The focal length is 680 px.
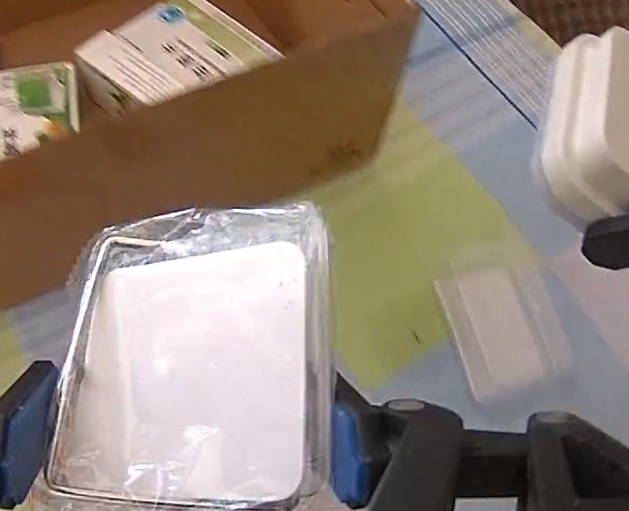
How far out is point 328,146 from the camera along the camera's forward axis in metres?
0.388

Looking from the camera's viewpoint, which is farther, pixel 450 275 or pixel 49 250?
pixel 450 275

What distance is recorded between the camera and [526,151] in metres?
0.473

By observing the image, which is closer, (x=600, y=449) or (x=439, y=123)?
(x=600, y=449)

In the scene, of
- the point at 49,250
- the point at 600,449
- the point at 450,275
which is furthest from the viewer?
the point at 450,275

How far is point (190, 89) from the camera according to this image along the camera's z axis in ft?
0.911

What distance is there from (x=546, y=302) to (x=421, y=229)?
0.308 ft

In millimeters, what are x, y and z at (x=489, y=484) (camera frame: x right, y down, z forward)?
(28, 35, 98)

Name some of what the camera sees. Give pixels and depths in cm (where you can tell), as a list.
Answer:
- open cardboard box (105, 196): 30.6 cm
- small clear lidded box (502, 322)
- clear plastic-wrapped case (197, 359)

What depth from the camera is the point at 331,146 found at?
0.390m

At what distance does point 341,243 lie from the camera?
0.415 m

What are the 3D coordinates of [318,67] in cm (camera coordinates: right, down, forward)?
(0.3, -8.9, 31.7)

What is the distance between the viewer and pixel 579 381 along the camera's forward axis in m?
0.395

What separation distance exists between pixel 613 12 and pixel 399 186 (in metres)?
0.595

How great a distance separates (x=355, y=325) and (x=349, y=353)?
18 mm

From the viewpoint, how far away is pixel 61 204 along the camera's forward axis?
29.3 centimetres

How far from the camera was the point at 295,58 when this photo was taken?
0.301 metres

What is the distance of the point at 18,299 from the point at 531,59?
42.6 cm
